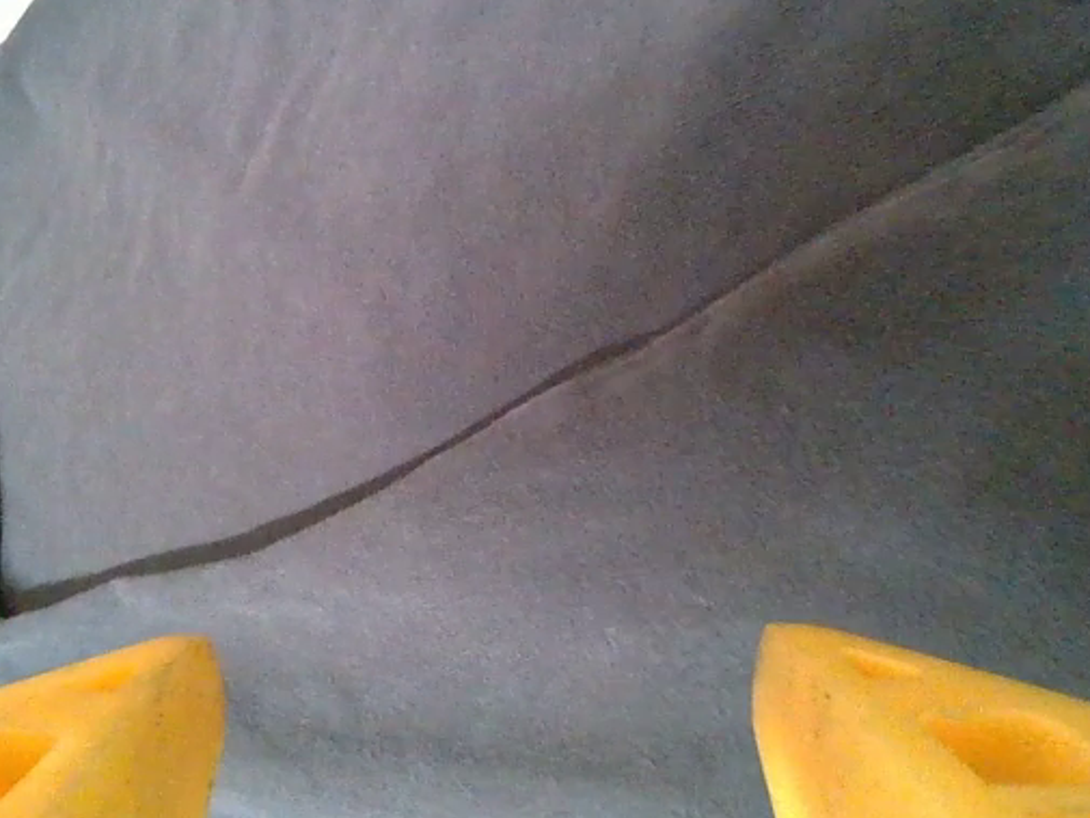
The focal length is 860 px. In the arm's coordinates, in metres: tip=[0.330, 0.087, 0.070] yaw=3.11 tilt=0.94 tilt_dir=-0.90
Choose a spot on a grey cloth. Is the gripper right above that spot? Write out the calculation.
Grey cloth: pixel (478, 277)
Spot straight below the gripper: (729, 625)
Offset right in the image ~ -0.049 m
Offset up in the image ~ 0.067 m
Image right, in the arm's axes = (cos(yaw), sin(yaw)) = (cos(3.11), sin(3.11)) = (-1.000, 0.032)
Image up, in the arm's axes = (-sin(yaw), cos(yaw)) = (-0.032, -1.000)
Move = offset right * image right + offset up * image up = -0.049 * (-1.000, 0.032) + 0.067 * (-0.032, -1.000) = (0.047, -0.069) m
Goal = tip + move = (0.330, 0.087) + (0.047, -0.069) = (0.377, 0.018) m
Distance to move = sqrt(0.047**2 + (-0.069)**2) = 0.083 m
Lined up (within 0.02 m)? 0.083 >= 0.02, so no
